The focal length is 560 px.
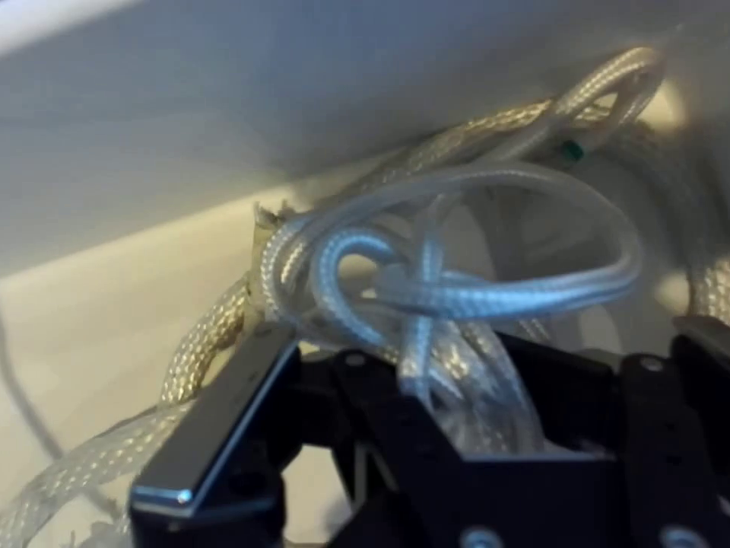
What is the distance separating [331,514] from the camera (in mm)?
235

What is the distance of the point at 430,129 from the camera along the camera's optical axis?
0.682ft

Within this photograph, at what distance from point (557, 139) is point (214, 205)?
0.437 ft

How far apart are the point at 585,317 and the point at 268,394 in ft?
0.502

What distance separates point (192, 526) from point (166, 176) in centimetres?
12.3

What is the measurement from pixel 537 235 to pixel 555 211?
0.037 ft

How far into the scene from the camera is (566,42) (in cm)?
16.2

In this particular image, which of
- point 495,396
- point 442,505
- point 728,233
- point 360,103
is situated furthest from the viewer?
point 728,233

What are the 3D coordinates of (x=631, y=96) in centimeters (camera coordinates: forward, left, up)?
(19.6, -9.2, 6.2)

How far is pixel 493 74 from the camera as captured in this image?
0.558 feet

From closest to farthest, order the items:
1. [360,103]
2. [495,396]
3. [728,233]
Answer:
1. [495,396]
2. [360,103]
3. [728,233]

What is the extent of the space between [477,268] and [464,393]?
9.5 cm

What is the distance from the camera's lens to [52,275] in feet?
0.769

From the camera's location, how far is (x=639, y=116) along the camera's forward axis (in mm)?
215

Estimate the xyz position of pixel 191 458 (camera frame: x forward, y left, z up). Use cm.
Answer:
(9.3, 2.9, -3.1)

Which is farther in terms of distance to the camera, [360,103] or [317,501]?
[317,501]

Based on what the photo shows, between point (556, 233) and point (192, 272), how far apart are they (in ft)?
0.484

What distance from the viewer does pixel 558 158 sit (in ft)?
0.690

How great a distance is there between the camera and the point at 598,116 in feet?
0.662

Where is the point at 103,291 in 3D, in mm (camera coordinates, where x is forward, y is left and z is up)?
(234, 111, -7)

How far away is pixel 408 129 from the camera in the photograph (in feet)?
0.652

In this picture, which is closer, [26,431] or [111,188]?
[111,188]
